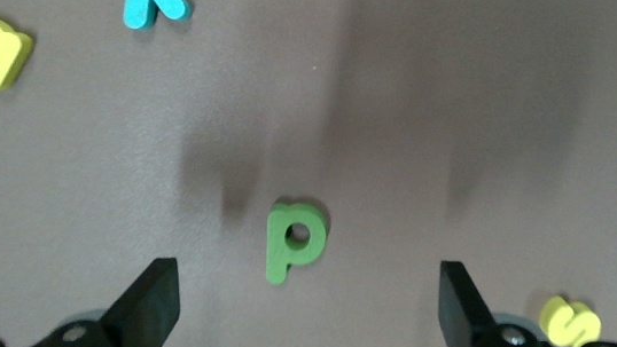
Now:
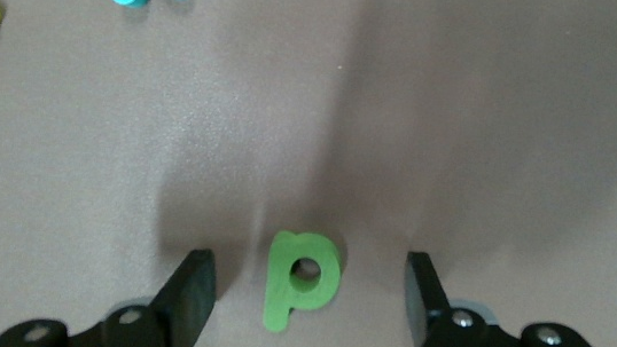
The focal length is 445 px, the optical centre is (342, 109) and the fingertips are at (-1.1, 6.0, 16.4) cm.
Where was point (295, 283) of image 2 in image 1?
[290, 244]
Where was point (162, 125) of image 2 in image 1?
[172, 124]
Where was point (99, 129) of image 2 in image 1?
[120, 131]
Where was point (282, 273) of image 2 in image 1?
[279, 236]
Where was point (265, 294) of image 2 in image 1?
[266, 255]
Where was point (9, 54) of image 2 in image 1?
[42, 74]
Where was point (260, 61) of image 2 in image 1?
[250, 67]
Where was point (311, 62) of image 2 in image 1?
[295, 64]
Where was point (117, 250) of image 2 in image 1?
[142, 228]
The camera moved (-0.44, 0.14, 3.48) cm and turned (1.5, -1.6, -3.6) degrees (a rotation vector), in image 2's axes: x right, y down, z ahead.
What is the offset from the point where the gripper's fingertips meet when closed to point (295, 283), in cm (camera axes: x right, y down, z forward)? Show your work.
Match in image 1: (290, 244)
Lens distortion: small
With the camera's turn undone = (290, 244) rotated by (-1.5, 1.6, 3.6) degrees = (293, 253)
Shift in y = 253 - 283 = -30 px
Pixels from centre = 253 - 109 = 144 px
Depth = (focal length × move down - pixels from centre × move ahead) / shift = (445 × 0.14 - 144 × 3.48) / (-30) = (62.3 - 501.12) / (-30) = -438.82 / (-30) = 14.6 cm
Right of the camera = (x - centre x) × depth / focal length = (295 - 342) × 14.6 / 445 = -1.5 cm
Down from the camera = (y - centre y) × depth / focal length = (283 - 109) × 14.6 / 445 = 5.7 cm
From the fingertips = (right, down, depth) - fingertips = (-1.5, 5.7, 14.6) - (-1.1, 6.0, 16.4) = (-0.4, -0.3, -1.8) cm
Would closing now pinch that exact spot? yes
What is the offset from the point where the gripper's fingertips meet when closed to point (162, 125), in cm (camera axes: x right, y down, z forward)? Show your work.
Match in image 1: (172, 124)
Lens distortion: small
With the camera's turn undone = (172, 124) rotated by (-1.5, 1.6, 3.6) degrees = (185, 125)
Shift in x = 185 - 162 = 23 px
Pixels from centre = 185 - 342 = -157 px
Depth = (focal length × move right - pixels from centre × move ahead) / shift = (445 × (-0.44) - (-157) × 3.48) / 23 = (-195.8 - (-546.36)) / 23 = 350.56 / 23 = 15.2 cm
Right of the camera = (x - centre x) × depth / focal length = (162 - 342) × 15.2 / 445 = -6.1 cm
Down from the camera = (y - centre y) × depth / focal length = (125 - 109) × 15.2 / 445 = 0.5 cm
From the fingertips = (right, down, depth) - fingertips = (-6.1, 0.5, 15.2) - (-1.1, 6.0, 16.4) = (-5.0, -5.5, -1.2) cm
Would closing now pinch that exact spot? no
